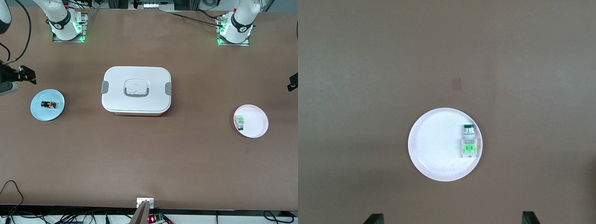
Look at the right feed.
### Q: lateral offset of the green-topped switch at (467,141) from the end effector's fingertips. (Unit: centimetres)
0.6 to the right

### How far does the hand need to go straight ahead to be even with the green-topped switch at (467,141)? (Unit: centimetres) Leave out the unit.
40.5

### Lateral shift needed to align the end effector with the white plate at (432,154)? (Unit: centimetres)
8.3 to the left

### From where this photo was taken, how far away is the white plate at (432,154)? (Unit: centimetres) Leave out the unit.
59.4

